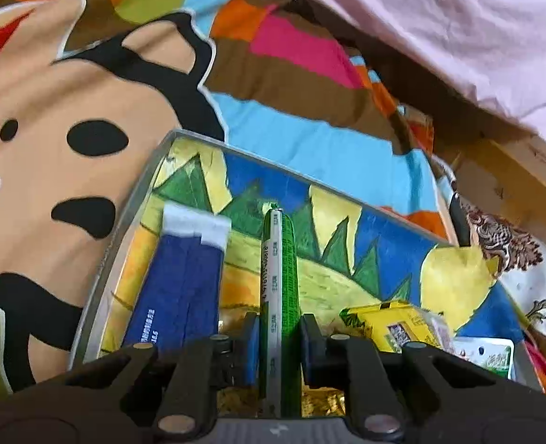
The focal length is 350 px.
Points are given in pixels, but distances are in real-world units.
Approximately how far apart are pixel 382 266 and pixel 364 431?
0.252 m

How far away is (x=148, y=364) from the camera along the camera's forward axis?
0.083 meters

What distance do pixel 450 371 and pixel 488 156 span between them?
0.618m

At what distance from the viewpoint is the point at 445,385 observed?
6.7 cm

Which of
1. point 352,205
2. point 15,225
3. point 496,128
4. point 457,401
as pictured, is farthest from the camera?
point 496,128

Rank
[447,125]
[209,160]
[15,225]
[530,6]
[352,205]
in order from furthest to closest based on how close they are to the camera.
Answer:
[447,125], [530,6], [352,205], [209,160], [15,225]

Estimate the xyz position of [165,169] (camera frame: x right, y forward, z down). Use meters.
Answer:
(-0.077, 0.241, -0.038)

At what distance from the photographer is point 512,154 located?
1.712ft

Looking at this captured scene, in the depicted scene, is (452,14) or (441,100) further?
(441,100)

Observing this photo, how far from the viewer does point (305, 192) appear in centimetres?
28.2

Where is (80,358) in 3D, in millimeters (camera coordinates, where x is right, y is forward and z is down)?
(-77, 116, 53)

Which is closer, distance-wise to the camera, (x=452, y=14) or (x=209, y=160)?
(x=209, y=160)

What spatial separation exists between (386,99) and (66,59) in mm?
397

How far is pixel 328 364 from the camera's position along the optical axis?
96mm

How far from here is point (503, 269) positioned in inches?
15.18

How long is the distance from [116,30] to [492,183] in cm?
61.6

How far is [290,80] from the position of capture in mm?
334

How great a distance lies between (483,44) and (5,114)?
1.998ft

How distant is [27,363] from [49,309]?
0.094 ft

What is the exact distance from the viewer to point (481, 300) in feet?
1.020

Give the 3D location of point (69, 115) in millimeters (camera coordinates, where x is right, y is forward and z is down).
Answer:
(-135, 196, -72)

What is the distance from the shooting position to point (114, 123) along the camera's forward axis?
0.224 metres

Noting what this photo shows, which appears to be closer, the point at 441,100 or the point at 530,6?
the point at 530,6
